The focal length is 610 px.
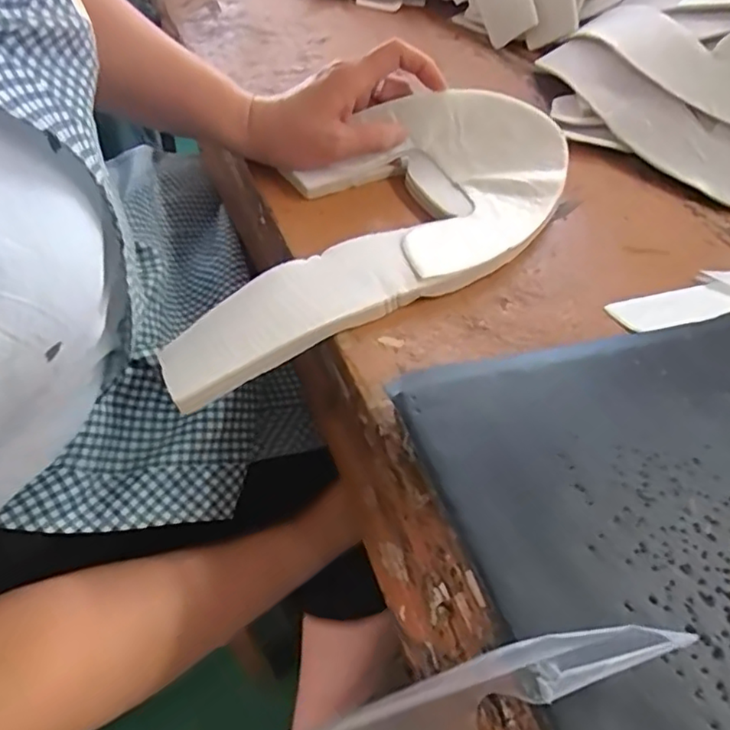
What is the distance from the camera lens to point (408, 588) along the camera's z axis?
0.328m

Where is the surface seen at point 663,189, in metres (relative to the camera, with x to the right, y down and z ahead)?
(0.248, -0.146, 0.509)

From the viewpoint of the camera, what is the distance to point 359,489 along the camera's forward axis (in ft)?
1.239

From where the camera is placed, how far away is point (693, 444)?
12.04 inches

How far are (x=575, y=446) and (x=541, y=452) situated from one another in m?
0.018

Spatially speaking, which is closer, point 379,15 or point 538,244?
point 538,244

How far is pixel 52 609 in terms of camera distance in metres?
0.316

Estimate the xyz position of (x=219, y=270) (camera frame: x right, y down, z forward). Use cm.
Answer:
(-11.9, -7.8, 50.4)

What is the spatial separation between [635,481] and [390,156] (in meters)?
0.301

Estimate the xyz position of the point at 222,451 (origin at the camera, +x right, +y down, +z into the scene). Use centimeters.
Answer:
(-9.2, 5.6, 39.7)

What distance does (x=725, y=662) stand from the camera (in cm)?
23.3

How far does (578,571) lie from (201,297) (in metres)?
0.343

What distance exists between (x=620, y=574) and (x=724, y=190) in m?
0.375

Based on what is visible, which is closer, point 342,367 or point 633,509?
point 633,509

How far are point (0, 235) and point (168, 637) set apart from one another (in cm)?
22.9

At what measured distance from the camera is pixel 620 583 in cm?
25.2

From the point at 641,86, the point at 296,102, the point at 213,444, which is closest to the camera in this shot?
the point at 213,444

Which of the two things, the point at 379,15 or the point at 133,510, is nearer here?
the point at 133,510

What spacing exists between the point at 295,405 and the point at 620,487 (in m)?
0.241

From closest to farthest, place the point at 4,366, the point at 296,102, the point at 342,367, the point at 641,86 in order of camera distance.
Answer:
the point at 4,366 < the point at 342,367 < the point at 296,102 < the point at 641,86

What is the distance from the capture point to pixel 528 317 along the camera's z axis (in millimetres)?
387

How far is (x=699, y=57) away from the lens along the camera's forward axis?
20.14 inches

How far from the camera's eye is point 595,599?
0.802 feet
